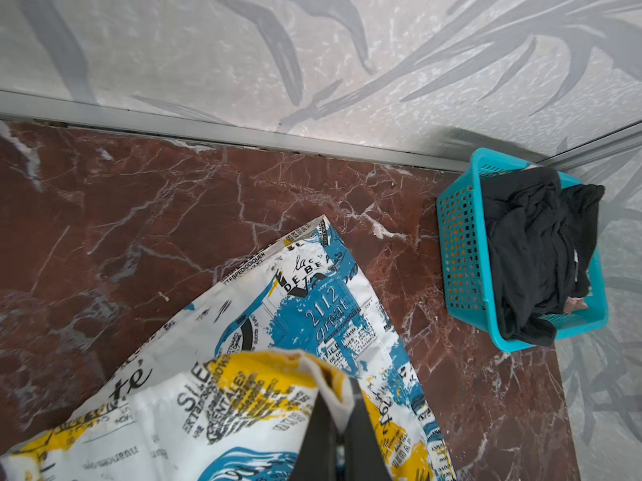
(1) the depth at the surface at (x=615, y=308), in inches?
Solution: 19.4 in.
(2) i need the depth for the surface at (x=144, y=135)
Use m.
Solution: 0.306 m.
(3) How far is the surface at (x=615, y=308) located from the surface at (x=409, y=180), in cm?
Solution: 50.1 cm.
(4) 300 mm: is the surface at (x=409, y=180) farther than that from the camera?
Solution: Yes.
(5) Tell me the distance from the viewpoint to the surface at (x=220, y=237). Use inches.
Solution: 12.4 in.
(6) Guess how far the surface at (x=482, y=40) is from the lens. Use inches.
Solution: 10.3 in.
